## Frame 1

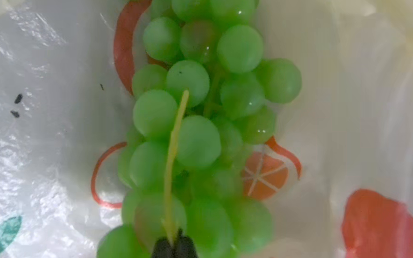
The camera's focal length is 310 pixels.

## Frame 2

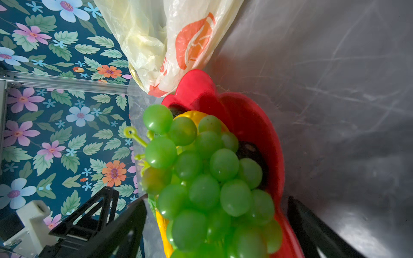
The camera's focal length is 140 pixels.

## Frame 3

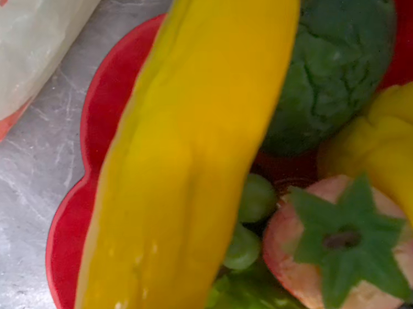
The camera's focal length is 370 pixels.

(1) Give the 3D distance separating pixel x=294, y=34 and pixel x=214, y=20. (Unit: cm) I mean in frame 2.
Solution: 7 cm
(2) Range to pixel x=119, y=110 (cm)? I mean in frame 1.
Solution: 16 cm
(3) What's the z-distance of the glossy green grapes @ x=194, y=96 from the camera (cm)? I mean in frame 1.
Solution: 12 cm
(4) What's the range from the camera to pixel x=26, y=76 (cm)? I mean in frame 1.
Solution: 14 cm
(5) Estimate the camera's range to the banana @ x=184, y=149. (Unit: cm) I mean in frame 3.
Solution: 7 cm
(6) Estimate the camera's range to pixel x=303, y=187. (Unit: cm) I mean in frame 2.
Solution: 12 cm
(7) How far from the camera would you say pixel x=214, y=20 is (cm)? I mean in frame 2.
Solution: 13 cm
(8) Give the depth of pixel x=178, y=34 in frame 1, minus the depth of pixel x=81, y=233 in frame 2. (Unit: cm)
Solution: -9 cm
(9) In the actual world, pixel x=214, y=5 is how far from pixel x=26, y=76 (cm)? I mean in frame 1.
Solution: 9 cm
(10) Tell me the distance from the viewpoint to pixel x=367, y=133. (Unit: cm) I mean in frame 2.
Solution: 9 cm
